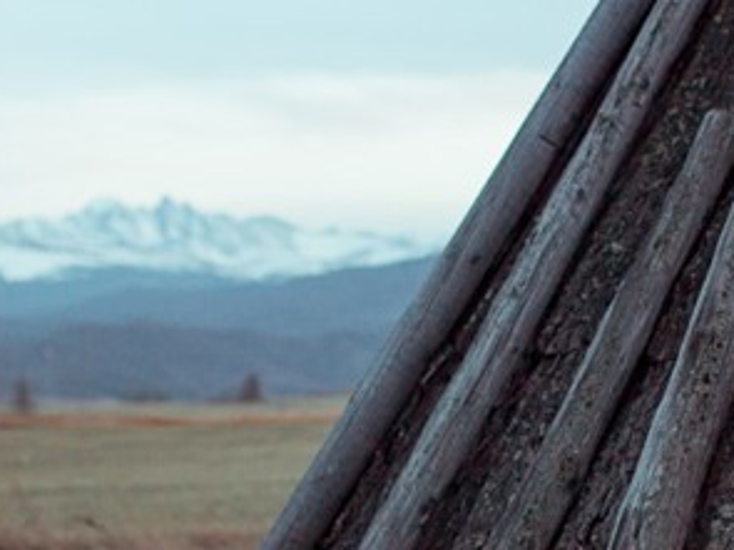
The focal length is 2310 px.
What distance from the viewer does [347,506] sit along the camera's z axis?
9434 millimetres

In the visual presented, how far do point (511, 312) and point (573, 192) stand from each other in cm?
53

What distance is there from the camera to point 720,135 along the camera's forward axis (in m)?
8.52

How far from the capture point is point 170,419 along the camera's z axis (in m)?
52.2

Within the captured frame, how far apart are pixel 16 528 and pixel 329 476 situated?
11.6 m

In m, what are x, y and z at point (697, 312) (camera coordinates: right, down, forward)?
(1.14, 0.13, 7.96)

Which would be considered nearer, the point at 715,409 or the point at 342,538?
the point at 715,409

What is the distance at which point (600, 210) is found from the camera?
8993mm

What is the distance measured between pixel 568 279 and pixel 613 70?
1147 mm

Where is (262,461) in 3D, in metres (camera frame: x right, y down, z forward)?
(-1.60, 2.87, 35.69)

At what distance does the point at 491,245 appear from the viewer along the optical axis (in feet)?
30.8

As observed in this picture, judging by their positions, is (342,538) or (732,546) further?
(342,538)

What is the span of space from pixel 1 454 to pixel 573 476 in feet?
97.9

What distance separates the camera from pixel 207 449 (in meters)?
39.7

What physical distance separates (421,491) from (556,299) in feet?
3.00

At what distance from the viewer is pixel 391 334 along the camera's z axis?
9.46 meters

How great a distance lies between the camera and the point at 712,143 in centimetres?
850

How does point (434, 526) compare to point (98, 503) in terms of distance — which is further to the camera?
point (98, 503)

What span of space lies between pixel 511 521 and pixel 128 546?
12016mm

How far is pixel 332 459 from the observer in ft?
30.6

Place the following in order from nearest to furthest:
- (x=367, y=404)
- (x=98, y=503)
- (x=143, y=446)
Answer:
1. (x=367, y=404)
2. (x=98, y=503)
3. (x=143, y=446)

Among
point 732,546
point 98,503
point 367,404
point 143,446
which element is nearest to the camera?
point 732,546

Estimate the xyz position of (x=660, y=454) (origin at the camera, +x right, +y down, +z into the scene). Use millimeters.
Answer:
(992, 606, 7769)
